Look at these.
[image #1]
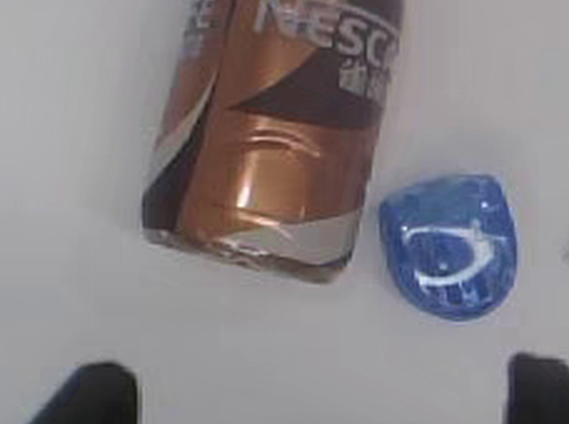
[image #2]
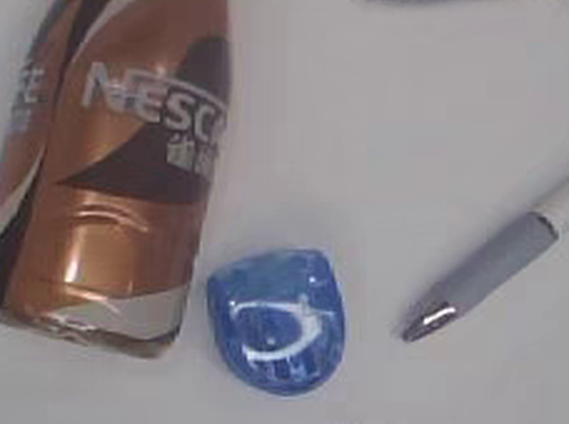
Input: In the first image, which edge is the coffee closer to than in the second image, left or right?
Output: right
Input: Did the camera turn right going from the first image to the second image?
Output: yes
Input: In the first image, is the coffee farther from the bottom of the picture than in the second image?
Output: yes
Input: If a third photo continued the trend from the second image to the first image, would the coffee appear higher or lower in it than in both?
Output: higher
